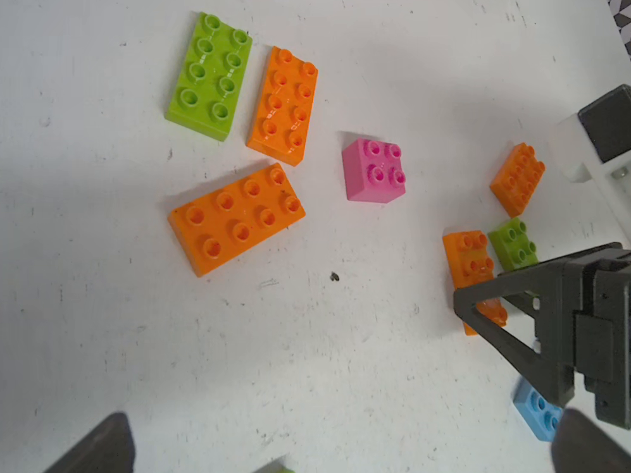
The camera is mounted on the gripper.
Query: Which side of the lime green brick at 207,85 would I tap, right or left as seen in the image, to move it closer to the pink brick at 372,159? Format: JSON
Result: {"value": "left"}
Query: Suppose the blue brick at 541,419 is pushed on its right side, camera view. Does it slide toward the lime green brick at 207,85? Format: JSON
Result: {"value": "yes"}
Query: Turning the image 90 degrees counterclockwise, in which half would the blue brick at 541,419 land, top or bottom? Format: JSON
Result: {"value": "top"}
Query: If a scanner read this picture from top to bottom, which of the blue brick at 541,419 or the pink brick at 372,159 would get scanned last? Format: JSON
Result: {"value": "the blue brick"}
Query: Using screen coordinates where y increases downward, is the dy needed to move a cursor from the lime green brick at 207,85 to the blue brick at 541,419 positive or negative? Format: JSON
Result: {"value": "positive"}
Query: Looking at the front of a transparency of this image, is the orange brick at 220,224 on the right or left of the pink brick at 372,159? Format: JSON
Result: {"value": "left"}
